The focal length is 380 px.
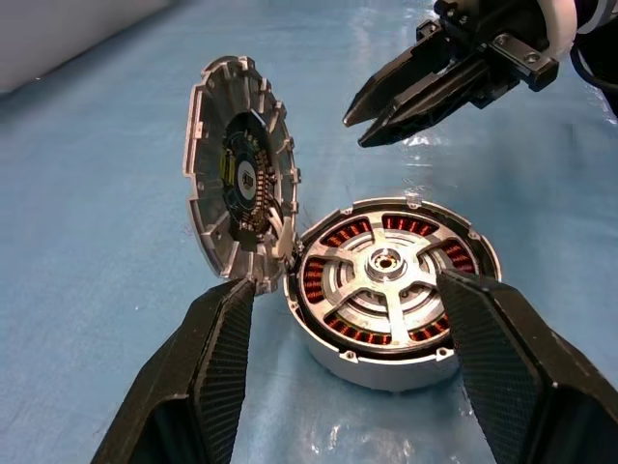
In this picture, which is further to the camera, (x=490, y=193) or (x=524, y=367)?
(x=490, y=193)

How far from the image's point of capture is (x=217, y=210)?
0.423ft

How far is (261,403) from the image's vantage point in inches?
6.64

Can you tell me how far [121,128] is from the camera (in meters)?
0.370

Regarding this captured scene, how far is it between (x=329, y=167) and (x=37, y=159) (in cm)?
28.0

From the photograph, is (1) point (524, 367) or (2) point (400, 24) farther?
(2) point (400, 24)

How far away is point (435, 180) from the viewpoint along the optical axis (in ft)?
0.854

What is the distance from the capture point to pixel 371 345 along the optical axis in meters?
0.148

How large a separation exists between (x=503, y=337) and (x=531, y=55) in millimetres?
147

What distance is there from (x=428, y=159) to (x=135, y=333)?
0.223 metres

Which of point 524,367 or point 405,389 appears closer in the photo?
point 524,367

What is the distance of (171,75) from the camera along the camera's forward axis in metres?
0.439

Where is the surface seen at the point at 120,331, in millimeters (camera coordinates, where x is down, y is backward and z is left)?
(52, -205, 103)

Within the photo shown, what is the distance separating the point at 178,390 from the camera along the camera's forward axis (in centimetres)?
6.3

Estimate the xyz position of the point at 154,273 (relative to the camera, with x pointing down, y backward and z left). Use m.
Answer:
(0.023, -0.231, 0.096)

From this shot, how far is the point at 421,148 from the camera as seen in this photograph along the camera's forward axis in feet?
0.941

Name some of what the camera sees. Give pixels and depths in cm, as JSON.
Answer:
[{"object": "spoked rotor", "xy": [384, 274], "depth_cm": 16.7}]

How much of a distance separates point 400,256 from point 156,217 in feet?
0.589
